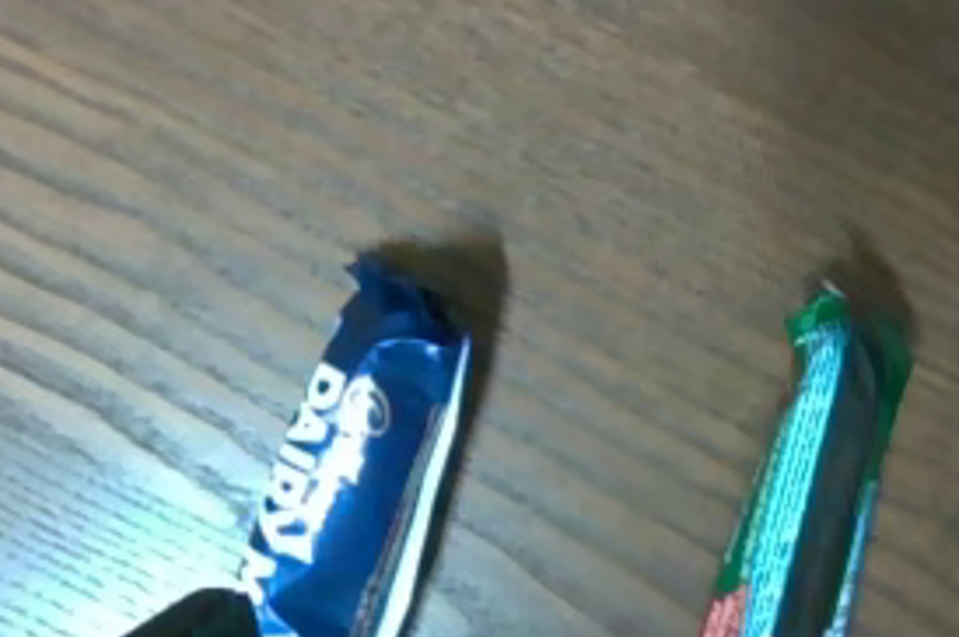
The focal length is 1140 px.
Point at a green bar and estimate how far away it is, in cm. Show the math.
Location: (789, 565)
Edges: (719, 574), (847, 609)
Apparent span = sqrt((847 - 719)^2 + (609 - 574)^2) = 133 px
Physical span ≈ 2.9 cm
Depth = focal length * physical span / apparent span = 1140 * 2.9 / 133 = 24.9 cm
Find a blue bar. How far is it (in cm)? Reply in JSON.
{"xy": [355, 491], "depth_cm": 24.1}
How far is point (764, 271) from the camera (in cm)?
27.2
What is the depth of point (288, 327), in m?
0.27
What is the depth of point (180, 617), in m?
0.09
